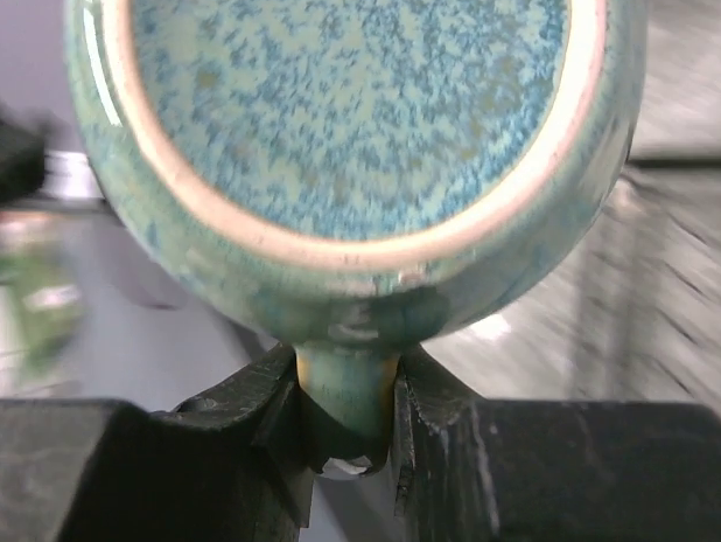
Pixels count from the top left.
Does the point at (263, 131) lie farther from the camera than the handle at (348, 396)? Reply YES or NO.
NO
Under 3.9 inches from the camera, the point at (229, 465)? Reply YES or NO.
YES
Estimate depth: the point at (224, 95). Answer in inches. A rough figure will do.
3 inches
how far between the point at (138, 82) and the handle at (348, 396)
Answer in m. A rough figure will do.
0.07 metres
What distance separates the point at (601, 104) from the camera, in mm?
75 millimetres
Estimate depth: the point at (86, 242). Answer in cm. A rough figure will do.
82 centimetres
